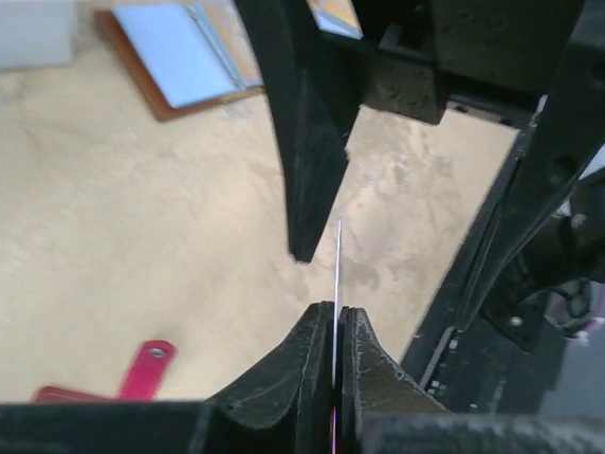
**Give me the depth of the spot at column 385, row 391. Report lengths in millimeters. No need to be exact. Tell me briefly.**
The camera is 77 mm from the spot at column 385, row 391.

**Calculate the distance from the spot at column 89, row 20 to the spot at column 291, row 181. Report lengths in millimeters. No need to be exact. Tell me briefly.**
I'd say 303 mm.

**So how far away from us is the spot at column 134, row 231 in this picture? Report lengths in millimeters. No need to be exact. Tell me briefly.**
Roughly 343 mm from the viewpoint.

